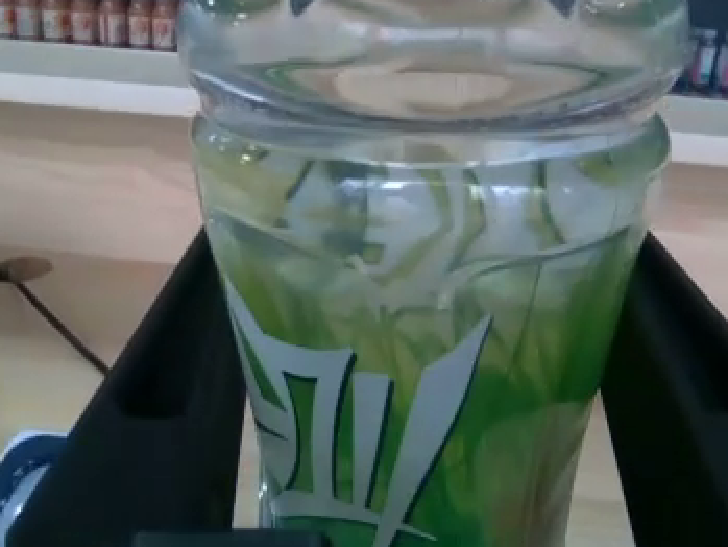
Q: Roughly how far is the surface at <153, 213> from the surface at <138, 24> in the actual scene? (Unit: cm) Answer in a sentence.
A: It's about 152.4 cm.
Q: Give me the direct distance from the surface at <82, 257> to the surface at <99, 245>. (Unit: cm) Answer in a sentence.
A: They're about 1.8 cm apart.
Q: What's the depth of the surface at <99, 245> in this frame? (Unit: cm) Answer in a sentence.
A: I'd say 59.6 cm.
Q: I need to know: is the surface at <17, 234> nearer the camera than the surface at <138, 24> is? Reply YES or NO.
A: YES
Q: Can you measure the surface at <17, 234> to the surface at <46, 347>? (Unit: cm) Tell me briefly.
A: Around 17.4 cm, point to point.
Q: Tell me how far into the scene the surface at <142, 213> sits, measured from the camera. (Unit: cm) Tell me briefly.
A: Estimated at 58.1 cm.
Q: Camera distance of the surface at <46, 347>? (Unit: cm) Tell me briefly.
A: Close to 47.5 cm.
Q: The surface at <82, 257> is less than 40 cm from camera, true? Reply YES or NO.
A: NO
